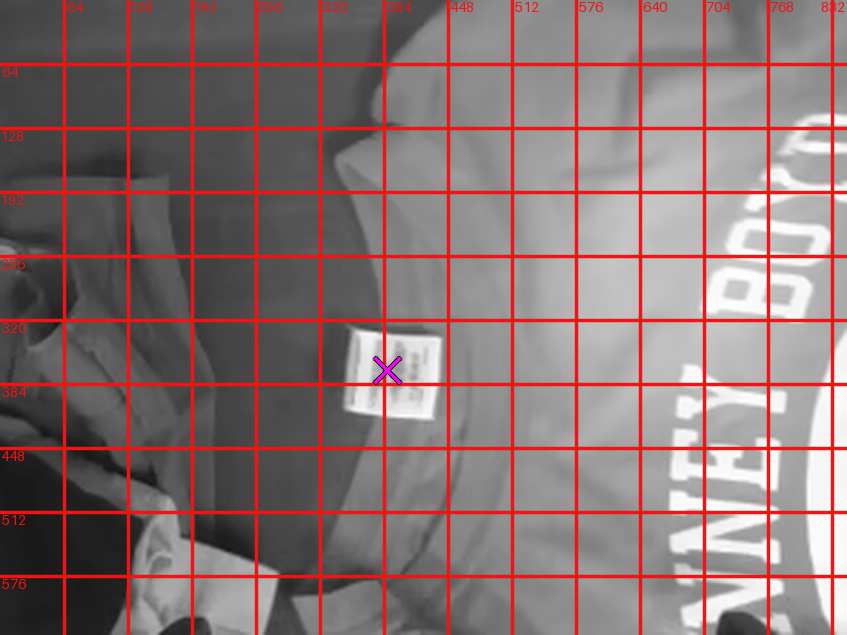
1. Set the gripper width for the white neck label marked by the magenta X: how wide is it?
A gripper closing on the white neck label marked by the magenta X needs an opening of about 3.9cm.
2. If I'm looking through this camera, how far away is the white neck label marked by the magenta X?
The camera depth at the white neck label marked by the magenta X is 38.0cm.
